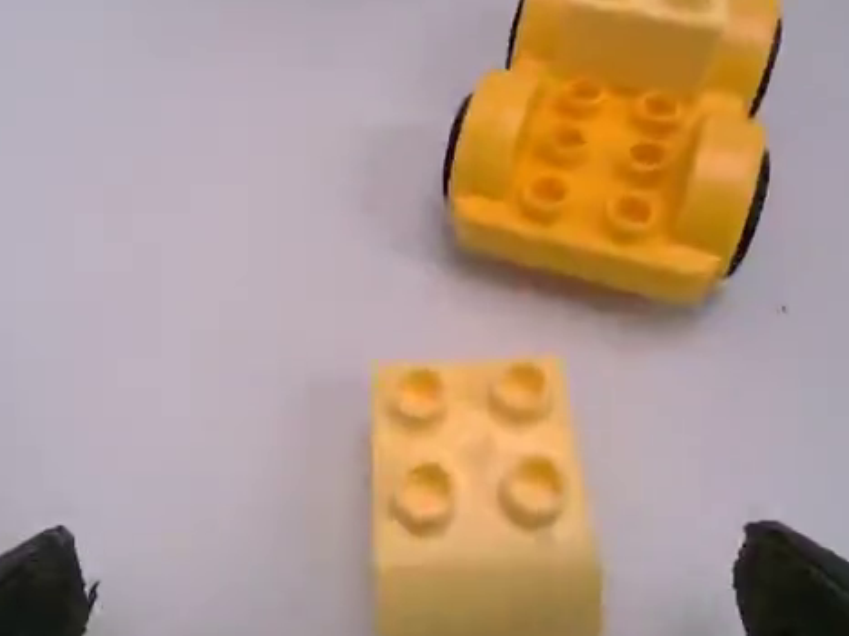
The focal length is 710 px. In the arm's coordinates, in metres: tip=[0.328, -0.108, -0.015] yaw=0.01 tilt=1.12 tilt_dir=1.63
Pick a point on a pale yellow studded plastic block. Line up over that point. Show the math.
Pale yellow studded plastic block: pixel (487, 568)
Where the gripper would land: (412, 567)
Offset right in the image ≈ 0.010 m
Offset up in the image ≈ 0.000 m
Image right, in the arm's axes = (cos(yaw), sin(yaw)) = (cos(0.01), sin(0.01)) = (1.000, 0.010)
Image up, in the arm's axes = (-sin(yaw), cos(yaw)) = (-0.010, 1.000)
Move = offset right × image right + offset up × image up = 0.010 × (1.000, 0.010) + 0.000 × (-0.010, 1.000) = (0.010, 0.000) m
New position = tip + move = (0.328, -0.108) + (0.010, 0.000) = (0.338, -0.108) m
Distance to move = √(0.010² + 0.000²) = 0.010 m
Lined up already (within 0.02 m)? 0.010 < 0.02, so yes
